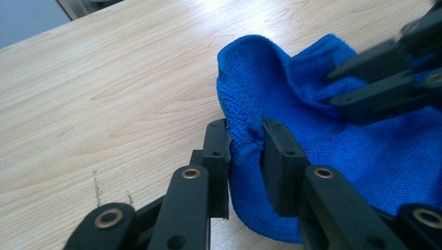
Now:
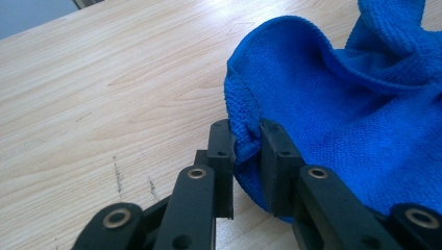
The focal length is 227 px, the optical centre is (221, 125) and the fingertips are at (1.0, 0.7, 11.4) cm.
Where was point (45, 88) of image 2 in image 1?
[27, 103]
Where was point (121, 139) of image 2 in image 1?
[102, 153]
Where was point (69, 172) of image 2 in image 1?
[49, 188]
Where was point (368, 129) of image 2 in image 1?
[334, 142]
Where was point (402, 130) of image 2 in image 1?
[368, 142]
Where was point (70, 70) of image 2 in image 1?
[53, 85]
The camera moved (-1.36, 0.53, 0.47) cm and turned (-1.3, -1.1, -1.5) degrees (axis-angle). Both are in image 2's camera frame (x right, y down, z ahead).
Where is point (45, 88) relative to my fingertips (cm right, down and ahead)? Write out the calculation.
In image 1: (27, 103)
Lens distortion: small
Without the rotation = (27, 103) rotated by (1.3, 1.1, 1.5) degrees = (35, 93)
Disparity in x = 35 - 45 = -10 px
Pixels from centre = 35 - 221 = -186 px
Depth = (focal length * move right - pixels from centre * move ahead) / disparity = (227 * (-1.36) - (-186) * 0.47) / (-10) = (-308.72 - (-87.42)) / (-10) = -221.3 / (-10) = 22.1 cm
Right of the camera ≈ -17.3 cm
Down from the camera ≈ -3.7 cm
From the fingertips = (right, down, depth) - fingertips = (-17.3, -3.7, 22.1) - (1.0, 0.7, 11.4) = (-18.3, -4.4, 10.7) cm
Between the fingers? no
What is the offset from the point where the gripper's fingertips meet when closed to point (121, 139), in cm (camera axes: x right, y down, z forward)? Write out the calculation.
In image 1: (102, 153)
Lens distortion: small
Without the rotation = (102, 153) rotated by (1.3, 1.1, 1.5) degrees = (107, 145)
Disparity in x = 107 - 121 = -14 px
Pixels from centre = 107 - 221 = -114 px
Depth = (focal length * move right - pixels from centre * move ahead) / disparity = (227 * (-1.36) - (-114) * 0.47) / (-14) = (-308.72 - (-53.58)) / (-14) = -255.14 / (-14) = 18.2 cm
Right of the camera = (x - centre x) * depth / focal length = (121 - 221) * 18.2 / 227 = -8.0 cm
Down from the camera = (y - centre y) * depth / focal length = (139 - 125) * 18.2 / 227 = 1.1 cm
From the fingertips = (right, down, depth) - fingertips = (-8.0, 1.1, 18.2) - (1.0, 0.7, 11.4) = (-9.0, 0.4, 6.8) cm
Between the fingers? no
